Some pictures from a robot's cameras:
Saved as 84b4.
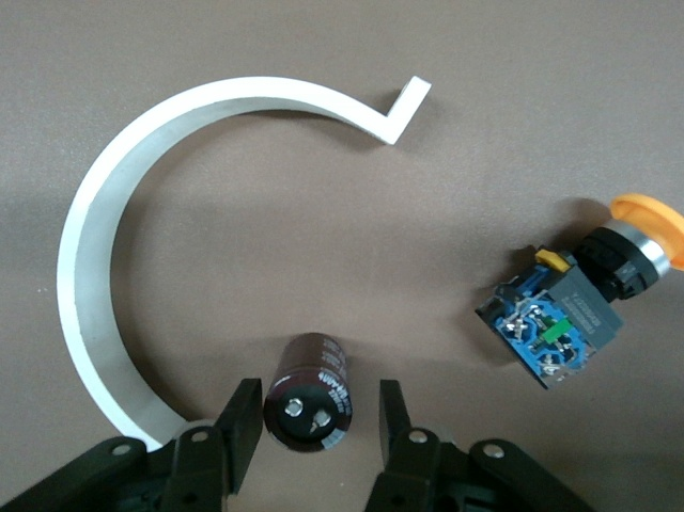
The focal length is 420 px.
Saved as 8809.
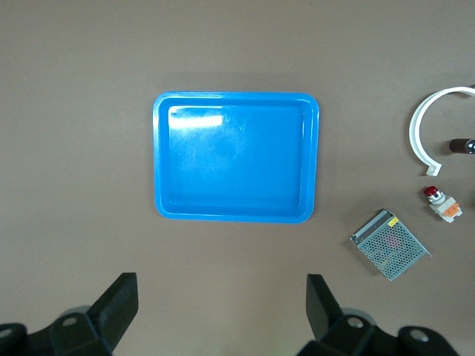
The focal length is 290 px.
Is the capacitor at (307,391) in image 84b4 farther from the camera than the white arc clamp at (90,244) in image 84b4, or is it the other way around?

the white arc clamp

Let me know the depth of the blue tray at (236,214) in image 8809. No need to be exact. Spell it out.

sixty-one centimetres

